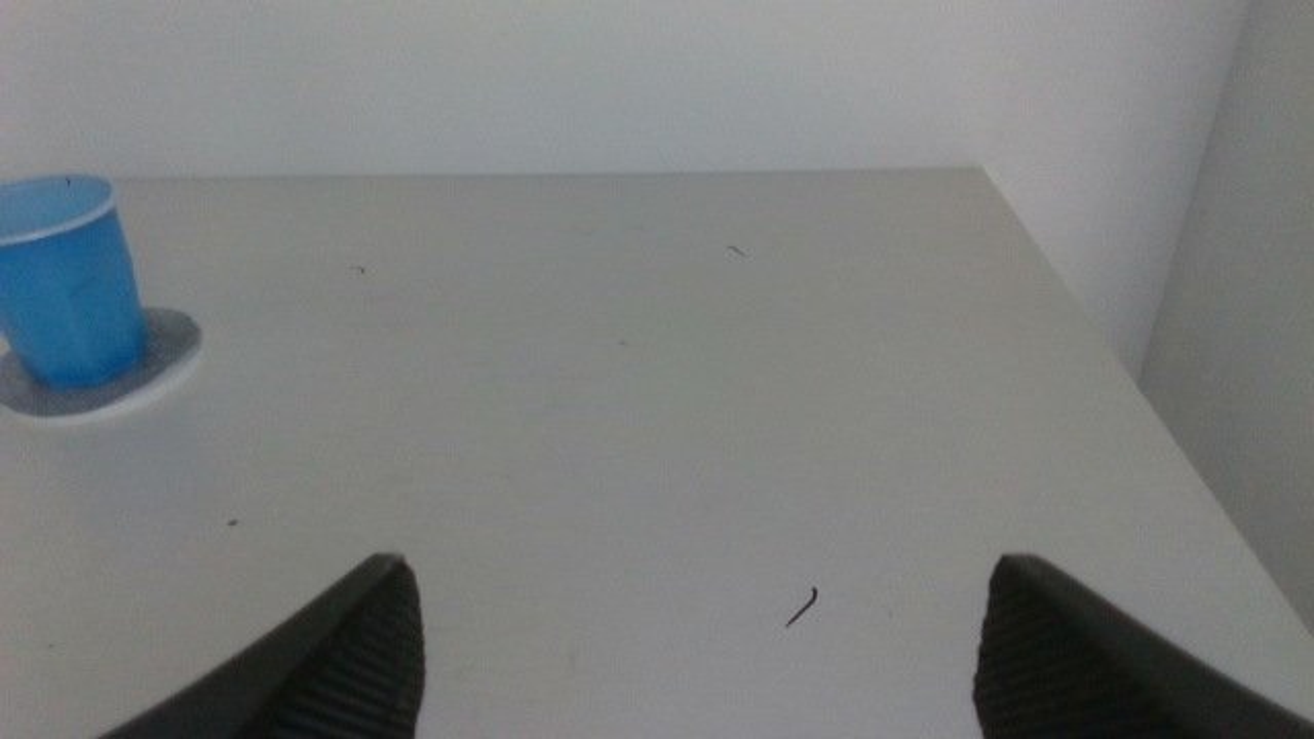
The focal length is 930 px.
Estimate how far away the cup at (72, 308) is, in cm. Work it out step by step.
True size: about 9.2 cm
Opposite edges: (72, 177), (72, 386)
Apparent size = 386 - 177 = 209 px
Distance = focal length * true size / apparent size = 930 * 9.2 / 209 = 40.9 cm
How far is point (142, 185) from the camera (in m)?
0.638
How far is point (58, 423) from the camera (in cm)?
40.2
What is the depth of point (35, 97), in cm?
62.0
